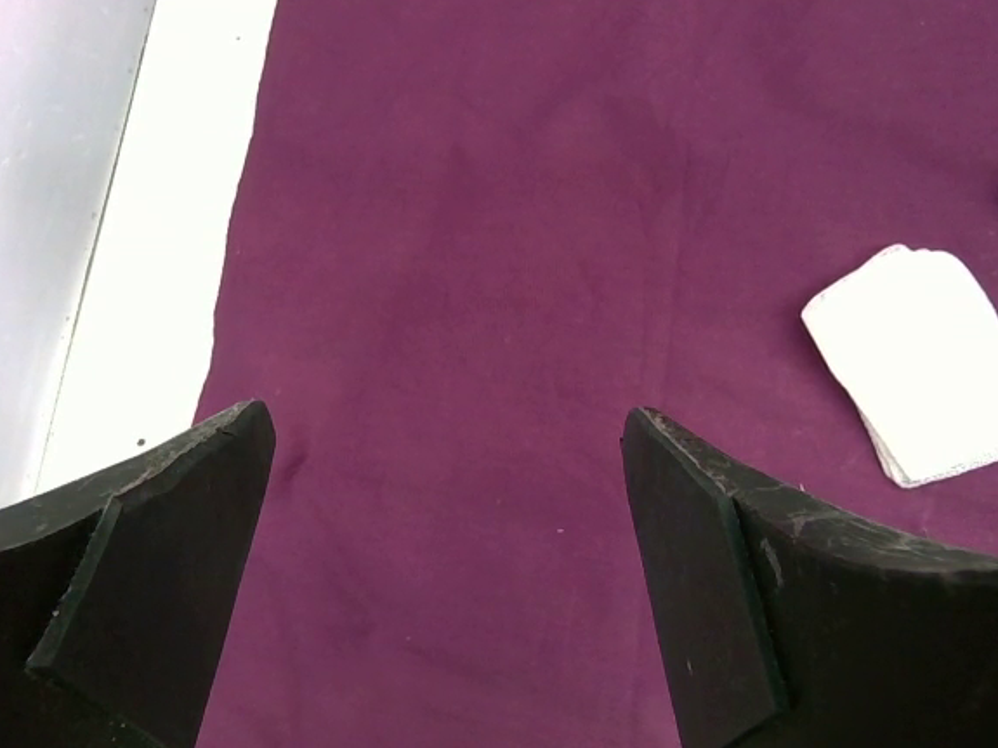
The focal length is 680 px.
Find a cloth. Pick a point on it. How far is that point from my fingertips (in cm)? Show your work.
Where the fingertips would meet: at (443, 421), depth ~ 14.9 cm
Cloth: at (906, 330), depth ~ 21.8 cm
Ahead = object depth - fingertip depth = 21.8 - 14.9 = 6.9 cm
Right of the fingertips ~ 14.7 cm
Down from the fingertips ~ -2.1 cm
Straight-line distance = sqrt(ahead**2 + right**2 + down**2) = sqrt(6.9**2 + 14.7**2 + (-2.1)**2) = 16.4 cm
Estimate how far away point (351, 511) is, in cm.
26.8
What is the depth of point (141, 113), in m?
0.335
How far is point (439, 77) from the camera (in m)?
0.289
